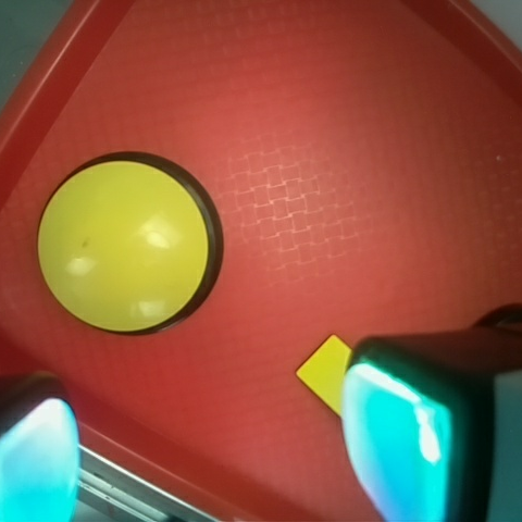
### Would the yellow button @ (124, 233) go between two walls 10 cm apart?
Yep.

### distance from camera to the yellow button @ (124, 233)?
14 cm.

